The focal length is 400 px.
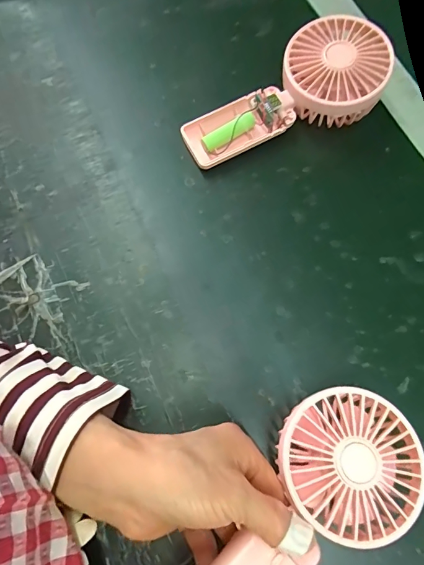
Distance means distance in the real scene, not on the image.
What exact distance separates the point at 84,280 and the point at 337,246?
0.682ft

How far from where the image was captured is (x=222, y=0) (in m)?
0.410

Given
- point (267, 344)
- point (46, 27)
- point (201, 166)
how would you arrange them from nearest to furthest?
point (267, 344)
point (201, 166)
point (46, 27)

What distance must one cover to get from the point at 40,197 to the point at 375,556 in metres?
0.369

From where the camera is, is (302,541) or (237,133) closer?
(302,541)

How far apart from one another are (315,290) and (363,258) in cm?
5.0

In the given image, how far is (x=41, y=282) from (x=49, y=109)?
0.540ft

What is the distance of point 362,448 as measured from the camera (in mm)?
242

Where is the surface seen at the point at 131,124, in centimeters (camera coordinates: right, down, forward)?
(-7.1, -14.1, 35.5)

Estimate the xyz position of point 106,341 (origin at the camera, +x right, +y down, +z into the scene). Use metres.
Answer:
(-0.081, 0.045, 0.305)

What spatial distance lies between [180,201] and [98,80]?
14.5 cm

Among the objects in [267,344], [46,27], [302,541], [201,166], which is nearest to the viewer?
[302,541]

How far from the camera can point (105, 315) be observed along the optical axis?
311mm

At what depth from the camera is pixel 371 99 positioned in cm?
32.7

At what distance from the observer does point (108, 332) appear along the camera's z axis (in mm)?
307

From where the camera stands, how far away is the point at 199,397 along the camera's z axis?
293 mm

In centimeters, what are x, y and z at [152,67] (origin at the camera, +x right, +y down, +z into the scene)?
(-5.7, -20.5, 37.9)

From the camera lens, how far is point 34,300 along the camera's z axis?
31.2cm

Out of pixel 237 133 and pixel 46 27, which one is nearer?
pixel 237 133

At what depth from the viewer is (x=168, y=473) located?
20.6 centimetres

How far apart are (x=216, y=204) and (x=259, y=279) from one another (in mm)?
74

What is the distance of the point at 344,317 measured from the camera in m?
0.314

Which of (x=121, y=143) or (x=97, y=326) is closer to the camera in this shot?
(x=97, y=326)
